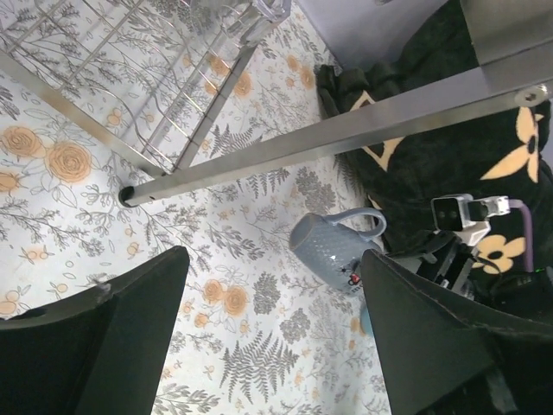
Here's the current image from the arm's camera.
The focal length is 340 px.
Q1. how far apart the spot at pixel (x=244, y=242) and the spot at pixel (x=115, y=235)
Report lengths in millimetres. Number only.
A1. 179

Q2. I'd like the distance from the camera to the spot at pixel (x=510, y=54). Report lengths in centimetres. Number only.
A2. 12.2

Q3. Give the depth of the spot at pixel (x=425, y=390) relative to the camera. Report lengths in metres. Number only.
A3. 0.081

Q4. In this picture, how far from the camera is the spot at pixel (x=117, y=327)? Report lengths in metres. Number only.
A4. 0.087

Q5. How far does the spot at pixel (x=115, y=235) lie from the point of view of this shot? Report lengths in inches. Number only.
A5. 13.8

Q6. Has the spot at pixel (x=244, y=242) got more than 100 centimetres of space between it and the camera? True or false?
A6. false

